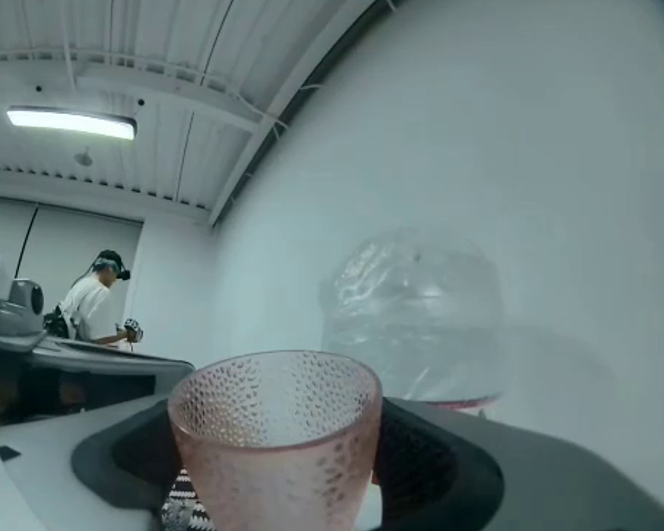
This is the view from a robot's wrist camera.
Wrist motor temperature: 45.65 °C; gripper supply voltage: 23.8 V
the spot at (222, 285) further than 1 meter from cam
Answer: Yes
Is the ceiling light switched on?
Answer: Yes, it is on.
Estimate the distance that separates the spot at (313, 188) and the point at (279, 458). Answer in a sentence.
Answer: The real-world distance between the spot at (313, 188) and the point at (279, 458) is approximately 1.11 meters.
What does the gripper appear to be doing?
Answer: It seems to be holding or picking up a pink cup.
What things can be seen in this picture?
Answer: A pink textured cup, dark gripper fingers, a clear plastic-covered object, a person in a white shirt, a ceiling light and pale walls.
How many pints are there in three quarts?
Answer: There are six pints in three quarts.
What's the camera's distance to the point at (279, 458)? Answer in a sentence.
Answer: In camera coordinates, the point at (279, 458) has a depth of 0.04 meters.
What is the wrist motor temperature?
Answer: 45.65 °C
